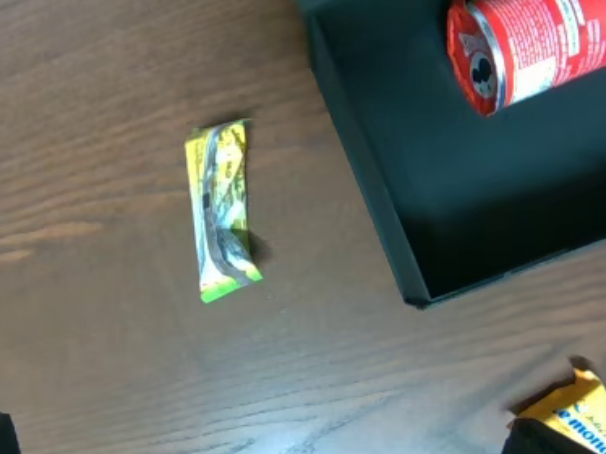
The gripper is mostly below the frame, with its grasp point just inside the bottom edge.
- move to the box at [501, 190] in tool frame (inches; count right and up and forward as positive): [6.5, -1.7, 10.4]
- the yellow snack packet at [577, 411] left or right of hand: right
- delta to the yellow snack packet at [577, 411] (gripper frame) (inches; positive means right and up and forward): [7.7, -5.9, 6.8]
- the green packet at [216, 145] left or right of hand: left
